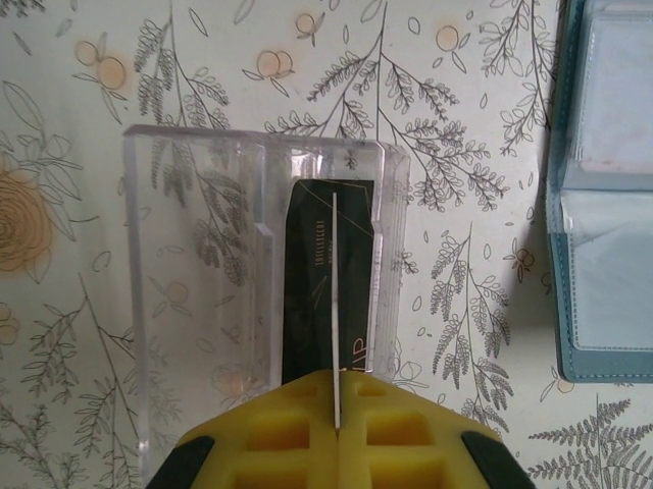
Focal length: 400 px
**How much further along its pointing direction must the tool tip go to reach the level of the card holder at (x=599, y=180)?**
Roughly 3.2 inches.

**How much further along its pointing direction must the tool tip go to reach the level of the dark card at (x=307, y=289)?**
Roughly 1.4 inches.

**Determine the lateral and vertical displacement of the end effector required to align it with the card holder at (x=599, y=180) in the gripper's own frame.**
You'd move 4.1 inches to the right and 1.1 inches up.

